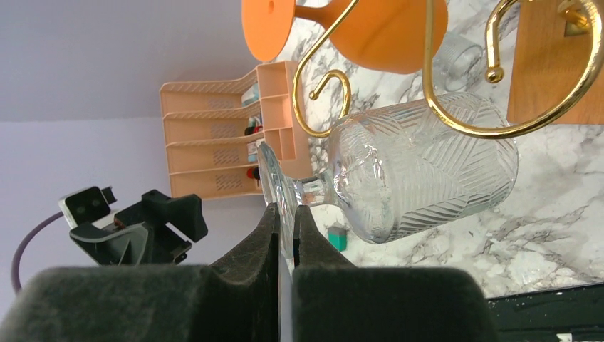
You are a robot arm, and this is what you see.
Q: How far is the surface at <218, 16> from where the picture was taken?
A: 73.7 centimetres.
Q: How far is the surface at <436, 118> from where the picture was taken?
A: 14.6 centimetres.
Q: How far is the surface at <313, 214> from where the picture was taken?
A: 79.0 centimetres.
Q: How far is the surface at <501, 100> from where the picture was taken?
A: 41.0 centimetres.
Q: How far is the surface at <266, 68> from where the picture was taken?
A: 78.4 centimetres.
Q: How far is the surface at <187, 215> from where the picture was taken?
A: 36.4 centimetres.
